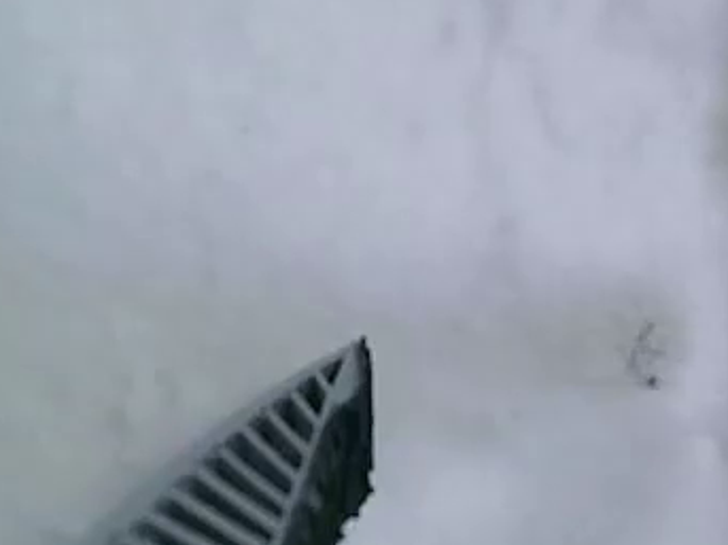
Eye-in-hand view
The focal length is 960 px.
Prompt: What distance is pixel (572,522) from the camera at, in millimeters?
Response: 138 mm

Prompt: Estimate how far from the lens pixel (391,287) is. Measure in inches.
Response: 5.4 in

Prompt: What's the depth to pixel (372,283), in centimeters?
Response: 13.9 cm

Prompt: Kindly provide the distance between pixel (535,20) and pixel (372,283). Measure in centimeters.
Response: 4.5 cm

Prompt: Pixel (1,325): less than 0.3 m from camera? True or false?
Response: true

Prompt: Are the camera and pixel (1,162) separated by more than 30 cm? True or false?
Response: false

